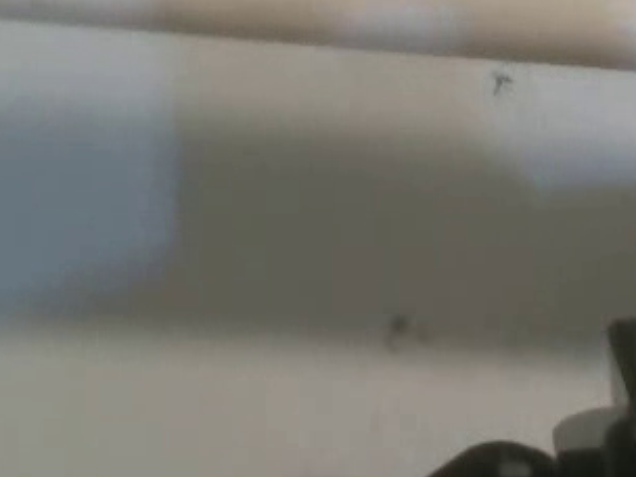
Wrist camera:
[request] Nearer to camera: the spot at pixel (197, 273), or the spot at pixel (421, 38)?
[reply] spot at pixel (421, 38)
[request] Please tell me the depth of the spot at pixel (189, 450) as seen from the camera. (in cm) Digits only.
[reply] 30.9
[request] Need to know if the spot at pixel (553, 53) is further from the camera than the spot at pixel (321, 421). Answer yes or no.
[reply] No.
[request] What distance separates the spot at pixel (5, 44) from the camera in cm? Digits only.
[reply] 34.4
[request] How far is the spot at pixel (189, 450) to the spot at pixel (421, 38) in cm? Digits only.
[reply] 15.8
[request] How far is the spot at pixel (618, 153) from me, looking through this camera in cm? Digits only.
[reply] 34.1
